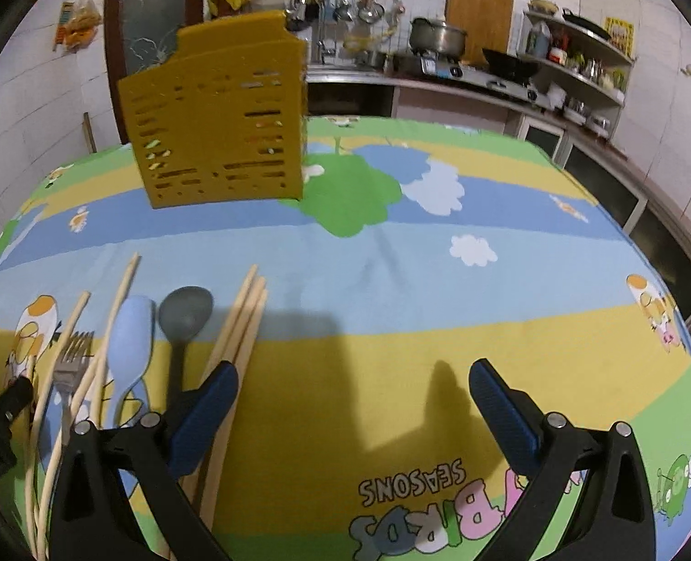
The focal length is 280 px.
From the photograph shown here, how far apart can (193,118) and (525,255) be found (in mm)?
281

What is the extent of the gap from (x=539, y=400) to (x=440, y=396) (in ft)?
0.203

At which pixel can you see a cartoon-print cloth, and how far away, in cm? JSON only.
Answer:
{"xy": [442, 298], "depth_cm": 16.1}

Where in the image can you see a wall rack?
(351, 2)

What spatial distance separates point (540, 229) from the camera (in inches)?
8.72

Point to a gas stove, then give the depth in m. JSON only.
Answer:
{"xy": [465, 71], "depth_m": 0.785}

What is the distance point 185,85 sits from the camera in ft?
0.463

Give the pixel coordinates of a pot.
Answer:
[437, 34]

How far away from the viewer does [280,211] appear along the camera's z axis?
210 millimetres

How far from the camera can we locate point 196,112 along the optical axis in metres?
0.159

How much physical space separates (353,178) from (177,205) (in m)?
0.167

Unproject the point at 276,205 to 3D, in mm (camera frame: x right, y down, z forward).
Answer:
(-56, -61, 216)

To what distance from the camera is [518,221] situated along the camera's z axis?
0.741 ft

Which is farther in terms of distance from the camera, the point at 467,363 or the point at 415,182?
the point at 415,182

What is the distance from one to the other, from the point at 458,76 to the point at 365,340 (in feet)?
3.654

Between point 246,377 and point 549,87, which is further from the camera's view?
point 549,87

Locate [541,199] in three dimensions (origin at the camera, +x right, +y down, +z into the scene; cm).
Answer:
(23.4, -9.7, 26.6)

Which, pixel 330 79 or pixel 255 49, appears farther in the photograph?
pixel 330 79

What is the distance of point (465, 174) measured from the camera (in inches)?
10.97

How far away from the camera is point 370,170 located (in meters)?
0.263

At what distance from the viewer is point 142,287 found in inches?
6.08
